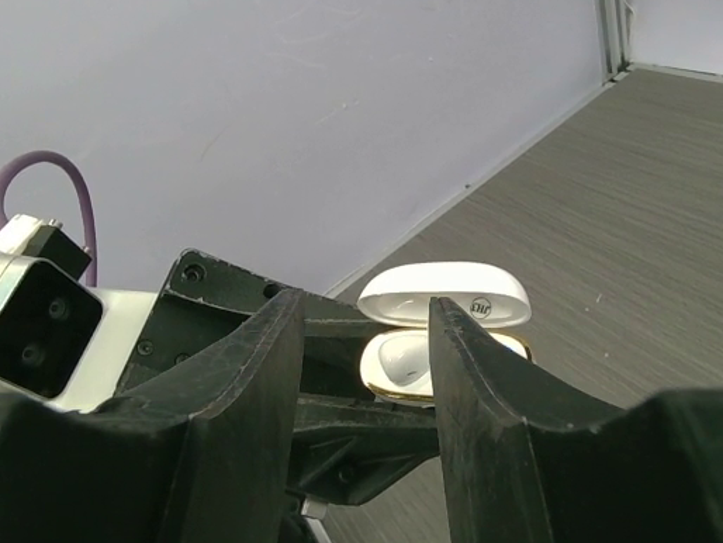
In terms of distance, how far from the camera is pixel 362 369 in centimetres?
17.6

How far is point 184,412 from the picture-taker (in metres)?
0.072

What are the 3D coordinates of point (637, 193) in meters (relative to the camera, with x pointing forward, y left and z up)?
(0.607, -0.311, 0.088)

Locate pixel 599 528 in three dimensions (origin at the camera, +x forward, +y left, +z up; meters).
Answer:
(0.046, -0.020, -0.022)

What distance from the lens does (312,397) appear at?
0.618 feet

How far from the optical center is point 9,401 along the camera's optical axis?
0.038 metres

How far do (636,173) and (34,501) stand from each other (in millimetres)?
693

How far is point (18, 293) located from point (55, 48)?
1.329 feet

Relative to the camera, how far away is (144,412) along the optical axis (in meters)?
0.071

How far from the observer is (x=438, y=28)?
666mm

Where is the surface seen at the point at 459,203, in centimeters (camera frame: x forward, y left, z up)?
(71.4, -12.8, 8.9)

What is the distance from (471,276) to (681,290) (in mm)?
431

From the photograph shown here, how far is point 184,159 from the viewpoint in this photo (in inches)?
23.44

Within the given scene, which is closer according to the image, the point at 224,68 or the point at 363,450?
the point at 363,450

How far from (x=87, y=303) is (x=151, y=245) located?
42.8 cm

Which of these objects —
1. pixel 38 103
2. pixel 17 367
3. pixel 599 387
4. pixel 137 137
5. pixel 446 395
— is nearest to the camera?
pixel 446 395

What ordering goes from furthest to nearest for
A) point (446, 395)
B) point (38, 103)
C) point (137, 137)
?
point (137, 137), point (38, 103), point (446, 395)

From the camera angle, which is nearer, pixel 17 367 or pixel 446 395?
pixel 446 395

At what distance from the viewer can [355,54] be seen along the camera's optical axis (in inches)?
24.83

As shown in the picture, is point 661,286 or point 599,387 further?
point 661,286

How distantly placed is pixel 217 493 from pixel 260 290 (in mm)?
149

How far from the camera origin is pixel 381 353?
17.3 cm

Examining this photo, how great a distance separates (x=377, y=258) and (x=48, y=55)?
41.2 centimetres
